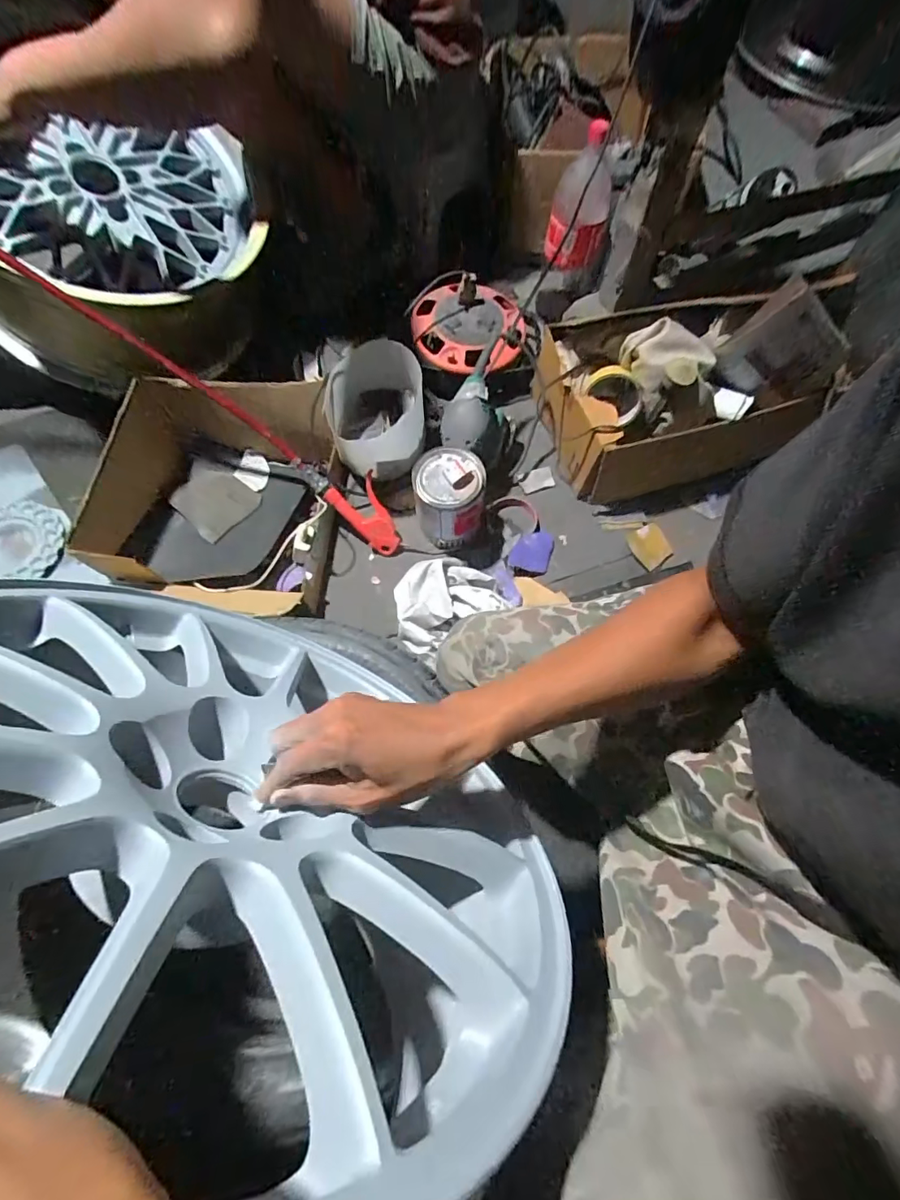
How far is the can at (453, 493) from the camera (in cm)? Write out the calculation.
Edges: (449, 447), (449, 551)
Physical size ≈ 16.1 cm
Apparent size = 551 - 447 = 104 px
Focal length ≈ 500 px
Distance = focal length · physical size / apparent size = 500 · 16.1 / 104 = 77.4 cm
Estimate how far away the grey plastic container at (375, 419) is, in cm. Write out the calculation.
Edges: (378, 338), (378, 481)
Physical size ≈ 22.7 cm
Apparent size = 481 - 338 = 143 px
Distance = focal length · physical size / apparent size = 500 · 22.7 / 143 = 79.4 cm
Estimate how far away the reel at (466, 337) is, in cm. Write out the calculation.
Edges: (410, 327), (527, 327)
Physical size ≈ 20.7 cm
Apparent size = 527 - 410 = 117 px
Distance = focal length · physical size / apparent size = 500 · 20.7 / 117 = 88.5 cm
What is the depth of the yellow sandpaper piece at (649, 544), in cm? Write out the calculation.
Edges: (639, 527), (661, 567)
Physical size ≈ 7.6 cm
Apparent size = √((661 - 639)² + (567 - 527)²) = 46 px
Distance = focal length · physical size / apparent size = 500 · 7.6 / 46 = 82.6 cm
